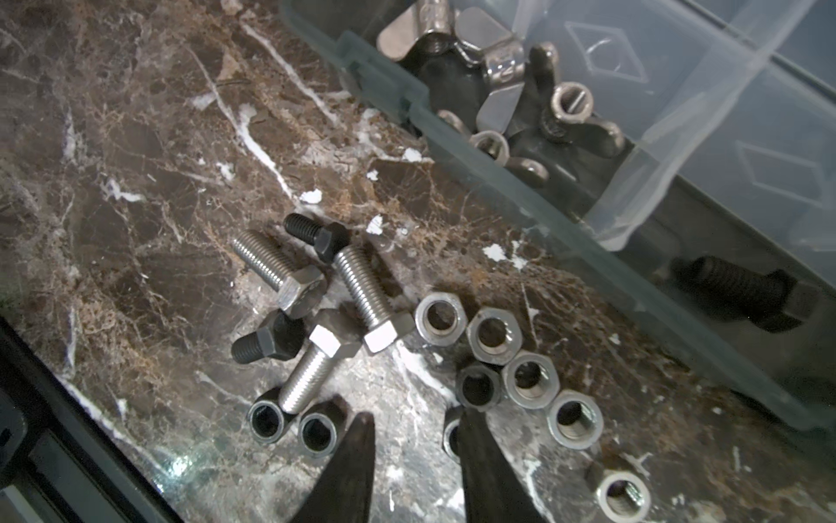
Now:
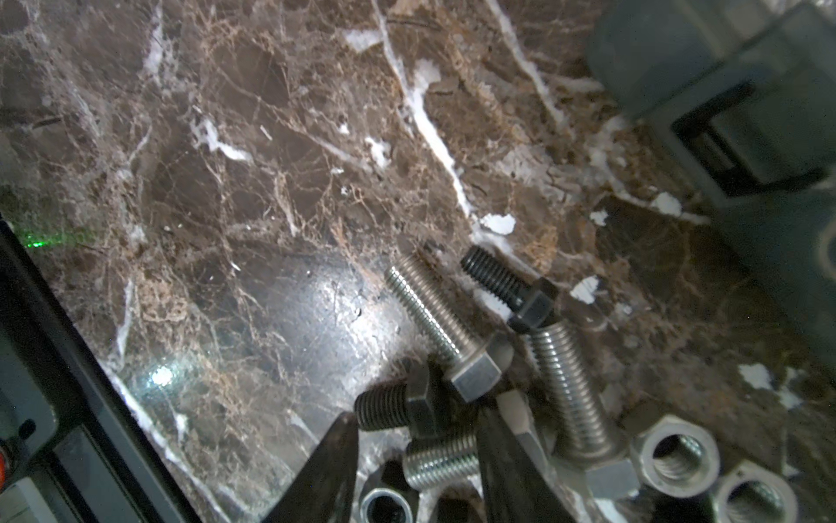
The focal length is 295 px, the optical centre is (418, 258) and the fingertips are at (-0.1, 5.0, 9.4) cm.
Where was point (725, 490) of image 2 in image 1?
[472, 329]
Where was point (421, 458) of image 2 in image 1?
[291, 377]
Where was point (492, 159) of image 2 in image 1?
[298, 156]
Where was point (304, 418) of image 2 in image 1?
[208, 374]
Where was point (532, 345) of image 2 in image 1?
[338, 269]
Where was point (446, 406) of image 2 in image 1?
[302, 334]
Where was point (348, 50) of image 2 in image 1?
[195, 110]
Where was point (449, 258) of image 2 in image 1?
[283, 228]
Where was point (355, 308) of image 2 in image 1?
[229, 282]
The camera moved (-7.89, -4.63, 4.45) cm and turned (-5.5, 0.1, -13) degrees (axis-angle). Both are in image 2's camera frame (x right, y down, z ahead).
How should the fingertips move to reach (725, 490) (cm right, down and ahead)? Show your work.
Match in image 1: (472, 329)
Lens distortion: small
Without the rotation = (472, 329) rotated by (5.5, -0.1, 13) degrees = (457, 310)
Parallax in x = 457 - 725 = -268 px
Pixels from centre = 457 - 418 = 39 px
Depth = (focal length × move right - pixels from centre × move ahead) / parallax = (295 × (-7.89) - 39 × 4.45) / (-268) = (-2327.55 - 173.55) / (-268) = -2501.1 / (-268) = 9.3 cm
Right of the camera ≈ 9.8 cm
Down from the camera ≈ 6.9 cm
From the fingertips = (right, down, depth) - fingertips = (9.8, 6.9, 9.3) - (-0.1, 5.0, 9.4) = (9.9, 1.9, -0.1) cm
Between the fingers? no
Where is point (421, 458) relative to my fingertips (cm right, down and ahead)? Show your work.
Match in image 1: (291, 377)
Lens distortion: small
Without the rotation = (291, 377) rotated by (5.5, -0.1, 13) degrees = (274, 315)
Parallax in x = 274 - 421 = -147 px
Pixels from centre = 274 - 418 = -144 px
Depth = (focal length × move right - pixels from centre × move ahead) / parallax = (295 × (-7.89) - (-144) × 4.45) / (-147) = (-2327.55 - (-640.8)) / (-147) = -1686.75 / (-147) = 11.5 cm
Right of the camera ≈ 0.1 cm
Down from the camera ≈ 7.3 cm
From the fingertips = (right, down, depth) - fingertips = (0.1, 7.3, 11.5) - (-0.1, 5.0, 9.4) = (0.2, 2.3, 2.1) cm
Between the fingers? no
